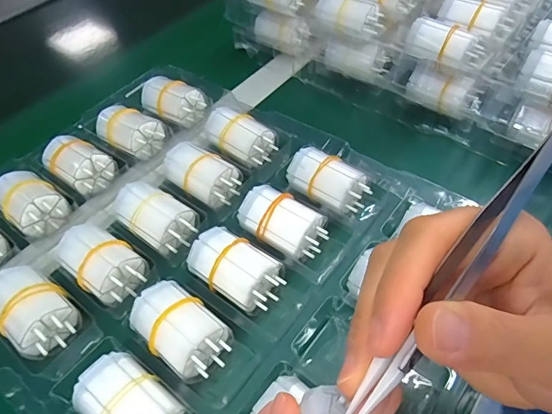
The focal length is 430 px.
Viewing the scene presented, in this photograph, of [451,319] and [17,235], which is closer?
[451,319]

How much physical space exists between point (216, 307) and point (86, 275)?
91 millimetres

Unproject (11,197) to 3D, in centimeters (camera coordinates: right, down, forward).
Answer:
(-21.0, -0.8, 35.1)

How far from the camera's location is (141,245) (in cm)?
31.8

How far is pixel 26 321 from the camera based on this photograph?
27.3 cm

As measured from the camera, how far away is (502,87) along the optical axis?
34.4 centimetres

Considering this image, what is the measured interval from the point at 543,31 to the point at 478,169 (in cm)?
12.5

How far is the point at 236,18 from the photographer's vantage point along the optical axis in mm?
471

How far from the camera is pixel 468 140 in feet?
1.226

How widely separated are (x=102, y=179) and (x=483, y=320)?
1.088 ft

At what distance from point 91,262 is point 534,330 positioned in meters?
0.264

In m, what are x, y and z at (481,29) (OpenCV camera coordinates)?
(0.184, -0.159, 0.374)

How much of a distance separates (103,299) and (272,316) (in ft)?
0.383

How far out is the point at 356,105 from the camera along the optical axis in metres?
0.425

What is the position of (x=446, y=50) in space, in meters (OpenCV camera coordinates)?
(0.147, -0.134, 0.362)

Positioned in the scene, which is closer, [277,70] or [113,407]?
[113,407]

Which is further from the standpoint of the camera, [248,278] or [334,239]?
[334,239]

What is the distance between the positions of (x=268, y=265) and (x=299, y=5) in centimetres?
30.3

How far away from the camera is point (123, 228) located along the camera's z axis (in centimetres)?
32.6

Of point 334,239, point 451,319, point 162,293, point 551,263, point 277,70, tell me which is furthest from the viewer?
point 277,70

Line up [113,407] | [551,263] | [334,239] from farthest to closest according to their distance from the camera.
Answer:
1. [334,239]
2. [113,407]
3. [551,263]

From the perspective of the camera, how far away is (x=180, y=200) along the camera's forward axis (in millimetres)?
339

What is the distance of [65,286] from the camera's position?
299 millimetres
